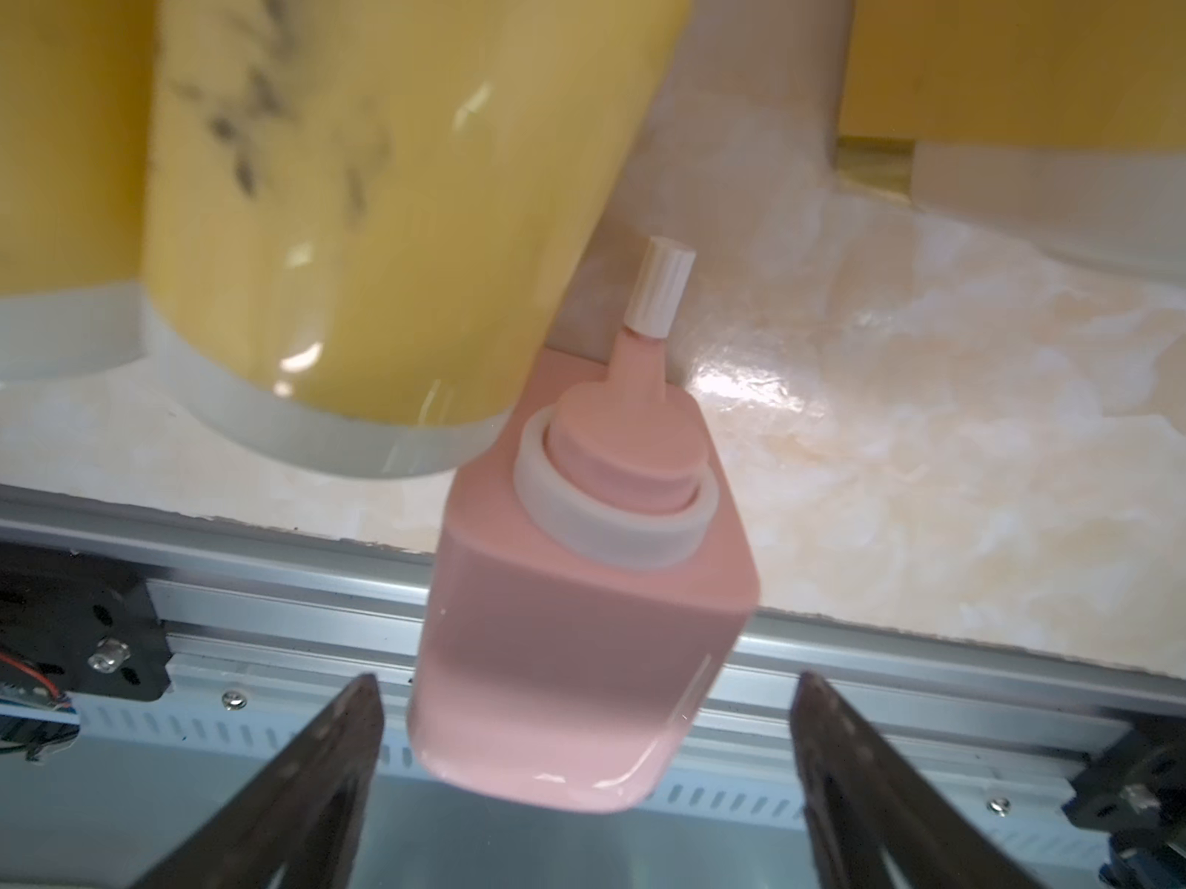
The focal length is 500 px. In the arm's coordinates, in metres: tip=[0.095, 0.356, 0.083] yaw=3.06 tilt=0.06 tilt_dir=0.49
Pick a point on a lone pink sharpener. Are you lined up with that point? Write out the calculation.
Lone pink sharpener: pixel (577, 616)
Going straight down, the gripper lands at: (590, 709)
Offset right in the image ≈ -0.002 m
Offset up in the image ≈ 0.028 m
Image right, in the arm's axes = (cos(yaw), sin(yaw)) = (cos(3.06), sin(3.06)) = (-0.997, 0.082)
Image up, in the arm's axes = (-sin(yaw), cos(yaw)) = (-0.082, -0.997)
Move = offset right × image right + offset up × image up = -0.002 × (-0.997, 0.082) + 0.028 × (-0.082, -0.997) = (0.000, -0.028) m
New position = tip + move = (0.095, 0.356) + (0.000, -0.028) = (0.095, 0.328) m
Length of the move = √(0.000² + (-0.028)²) = 0.028 m
Lined up (within 0.02 m)? 0.028 ≥ 0.02, so no
